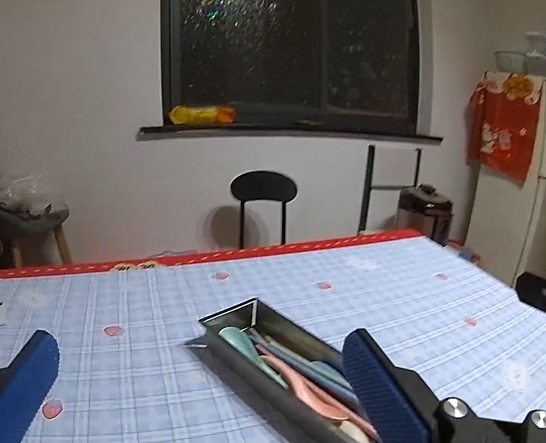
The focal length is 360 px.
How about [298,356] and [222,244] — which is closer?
[298,356]

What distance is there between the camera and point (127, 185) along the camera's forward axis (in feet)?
4.204

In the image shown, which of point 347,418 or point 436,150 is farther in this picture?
point 436,150

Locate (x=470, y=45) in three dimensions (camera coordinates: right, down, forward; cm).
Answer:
(124.6, -104.2, 171.3)

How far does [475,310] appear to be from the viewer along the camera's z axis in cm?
55.7

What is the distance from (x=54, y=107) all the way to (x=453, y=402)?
1.392 m

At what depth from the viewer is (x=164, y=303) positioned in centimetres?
52.3

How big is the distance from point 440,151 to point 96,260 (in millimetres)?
1887

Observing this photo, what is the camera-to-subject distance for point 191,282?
1.956 feet

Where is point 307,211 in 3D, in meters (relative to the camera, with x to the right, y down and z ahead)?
(0.163, -0.047, 1.645)

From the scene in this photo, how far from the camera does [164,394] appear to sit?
34.8 centimetres

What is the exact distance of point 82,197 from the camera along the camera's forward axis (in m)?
1.219

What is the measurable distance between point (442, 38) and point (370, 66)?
1.707 ft

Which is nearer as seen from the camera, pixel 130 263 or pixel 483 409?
pixel 483 409

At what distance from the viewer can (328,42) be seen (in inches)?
61.74

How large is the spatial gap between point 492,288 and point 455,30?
1.733m

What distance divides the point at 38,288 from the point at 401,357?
0.592m

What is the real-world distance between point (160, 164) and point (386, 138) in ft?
3.603

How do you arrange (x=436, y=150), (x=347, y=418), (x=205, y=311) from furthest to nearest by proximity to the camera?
(x=436, y=150) > (x=205, y=311) > (x=347, y=418)

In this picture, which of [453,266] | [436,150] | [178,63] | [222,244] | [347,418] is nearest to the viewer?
[347,418]

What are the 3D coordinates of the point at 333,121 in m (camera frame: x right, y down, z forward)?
(0.300, -0.473, 1.651)

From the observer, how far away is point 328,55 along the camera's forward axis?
62.50 inches

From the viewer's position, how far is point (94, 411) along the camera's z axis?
0.997 ft
